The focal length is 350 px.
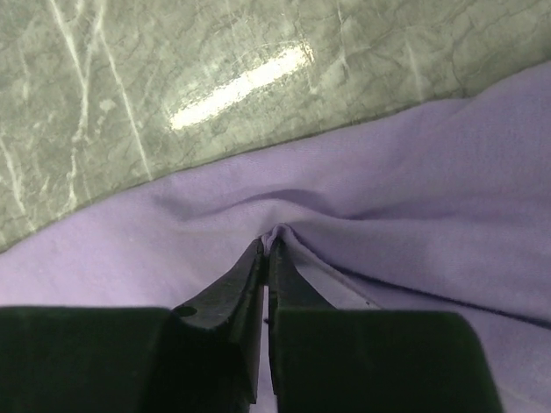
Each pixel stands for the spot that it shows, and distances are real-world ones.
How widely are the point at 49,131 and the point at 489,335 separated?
0.739 feet

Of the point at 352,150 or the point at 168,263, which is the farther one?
the point at 168,263

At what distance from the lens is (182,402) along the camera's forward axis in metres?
0.04

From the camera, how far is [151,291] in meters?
0.20

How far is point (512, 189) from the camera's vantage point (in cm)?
11.1

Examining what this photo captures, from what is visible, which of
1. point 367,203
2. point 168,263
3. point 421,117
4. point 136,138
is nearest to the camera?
point 421,117

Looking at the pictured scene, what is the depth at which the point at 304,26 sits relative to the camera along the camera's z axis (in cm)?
11.8

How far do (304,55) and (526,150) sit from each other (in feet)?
0.26

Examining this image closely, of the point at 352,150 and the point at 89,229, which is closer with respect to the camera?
the point at 352,150

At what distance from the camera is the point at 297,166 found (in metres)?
0.14

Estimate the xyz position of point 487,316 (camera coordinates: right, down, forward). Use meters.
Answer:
(0.082, 0.042, 0.131)

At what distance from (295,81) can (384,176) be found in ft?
0.16

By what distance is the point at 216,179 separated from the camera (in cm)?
15.4

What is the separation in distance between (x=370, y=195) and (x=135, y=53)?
4.43 inches

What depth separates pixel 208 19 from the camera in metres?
0.13

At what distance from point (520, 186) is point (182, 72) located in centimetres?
13.0

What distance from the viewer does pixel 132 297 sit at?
212 mm

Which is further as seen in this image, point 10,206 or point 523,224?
point 10,206

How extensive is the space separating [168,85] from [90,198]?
0.287 ft

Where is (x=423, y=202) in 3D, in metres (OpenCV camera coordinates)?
(0.054, -0.002, 0.125)

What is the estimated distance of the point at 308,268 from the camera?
148 millimetres

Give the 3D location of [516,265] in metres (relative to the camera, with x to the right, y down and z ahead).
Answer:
(0.086, 0.021, 0.120)

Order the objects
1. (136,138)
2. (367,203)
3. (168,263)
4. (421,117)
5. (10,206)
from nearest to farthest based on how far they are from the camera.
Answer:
1. (421,117)
2. (367,203)
3. (136,138)
4. (168,263)
5. (10,206)
